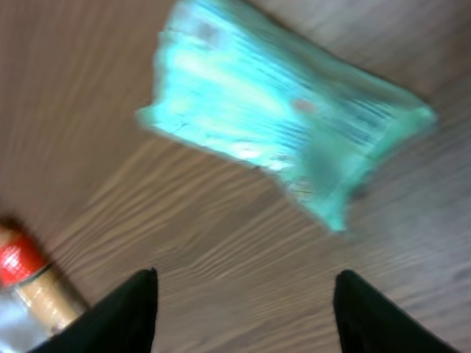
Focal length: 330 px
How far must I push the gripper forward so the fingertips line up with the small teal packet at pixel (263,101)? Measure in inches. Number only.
3.6
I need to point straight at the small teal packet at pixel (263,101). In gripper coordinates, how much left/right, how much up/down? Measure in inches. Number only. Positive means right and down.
(0.3, -1.3)
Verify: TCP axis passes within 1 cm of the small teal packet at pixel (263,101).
Nope
